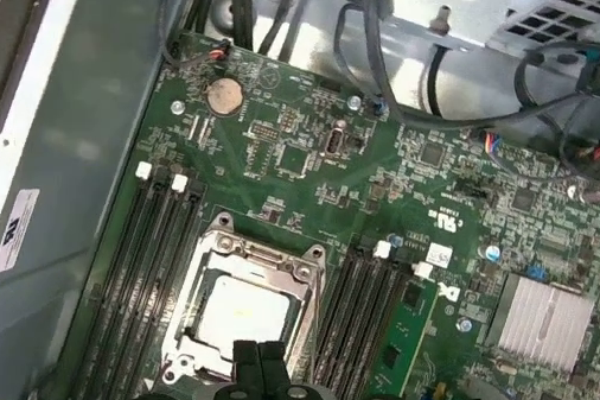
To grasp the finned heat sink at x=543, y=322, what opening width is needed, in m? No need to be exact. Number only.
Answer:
0.04
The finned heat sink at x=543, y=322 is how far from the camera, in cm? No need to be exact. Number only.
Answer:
25
